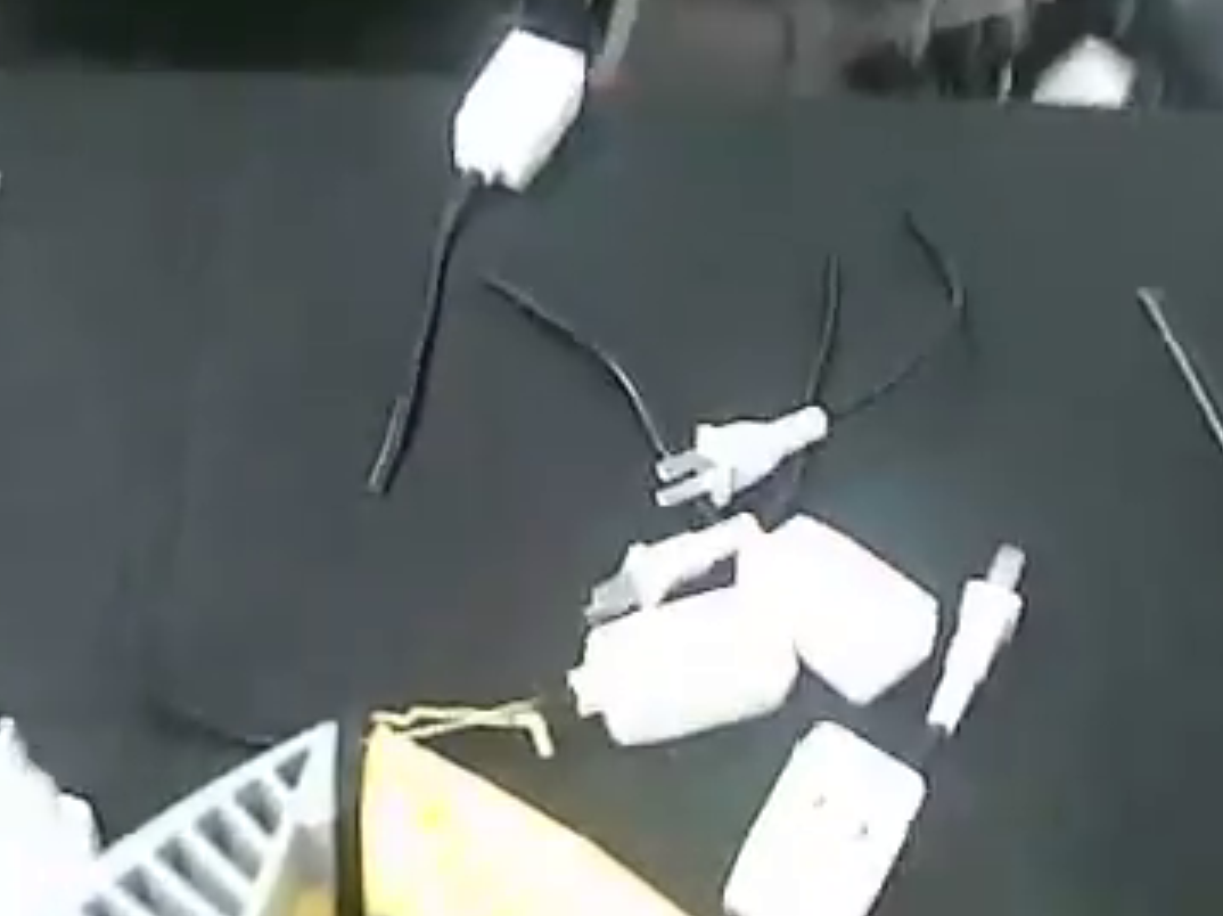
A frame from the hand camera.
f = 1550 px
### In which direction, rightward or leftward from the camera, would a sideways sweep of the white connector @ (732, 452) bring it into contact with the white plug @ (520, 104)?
leftward

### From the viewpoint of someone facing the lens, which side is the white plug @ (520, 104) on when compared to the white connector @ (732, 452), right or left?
right

